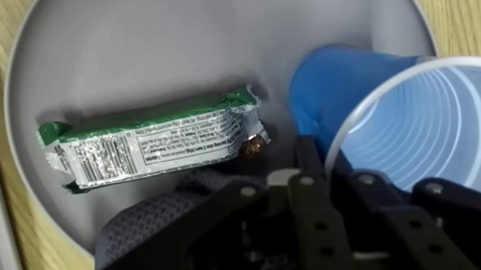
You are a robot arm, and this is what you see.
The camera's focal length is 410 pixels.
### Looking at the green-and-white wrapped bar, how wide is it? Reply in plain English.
About 41 millimetres.

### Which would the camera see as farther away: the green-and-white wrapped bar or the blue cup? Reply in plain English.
It would be the green-and-white wrapped bar.

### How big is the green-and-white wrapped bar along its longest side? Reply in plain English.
132 millimetres, roughly.

